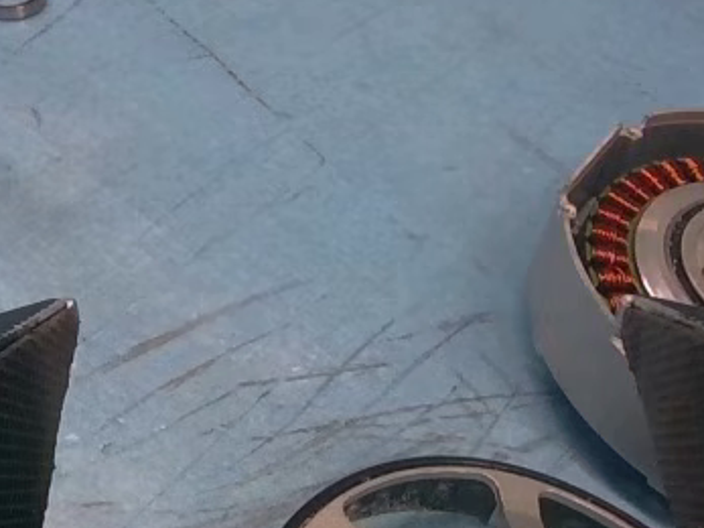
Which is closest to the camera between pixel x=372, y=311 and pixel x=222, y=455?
pixel x=222, y=455
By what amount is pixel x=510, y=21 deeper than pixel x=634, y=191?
roughly 8.7 cm
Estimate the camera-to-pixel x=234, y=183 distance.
roughly 20.2 cm
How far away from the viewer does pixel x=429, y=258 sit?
roughly 19.5 cm
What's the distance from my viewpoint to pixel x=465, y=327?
roughly 18.3 cm
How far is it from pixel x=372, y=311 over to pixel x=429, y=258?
roughly 2.2 cm
